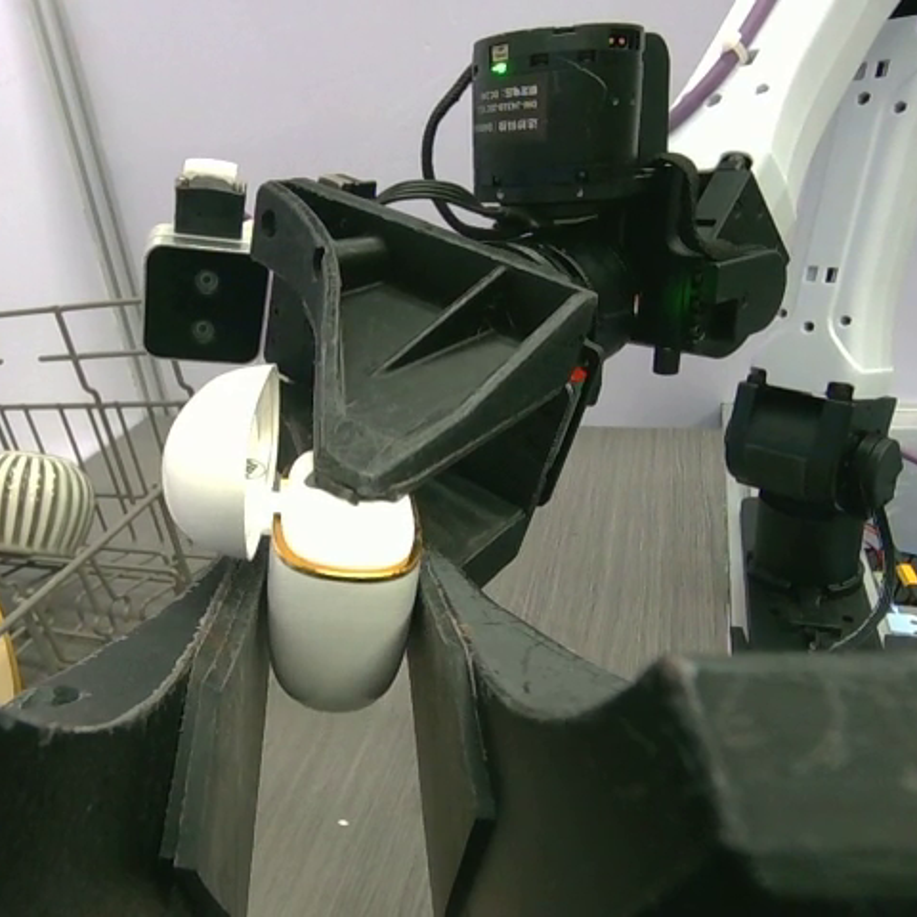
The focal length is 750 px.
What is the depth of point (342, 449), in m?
0.127
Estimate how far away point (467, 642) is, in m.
0.090
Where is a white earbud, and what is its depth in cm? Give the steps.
Position in the image: (342, 558)
Edge pixels: (210, 385), (396, 669)
Size in pixels = √((396 − 210)² + (669 − 385)²) = 339 px
Actual size ≈ 5.5 cm
Distance = focal length × actual size / size in pixels = 750 × 5.5 / 339 = 12.2 cm
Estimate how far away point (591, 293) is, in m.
0.166
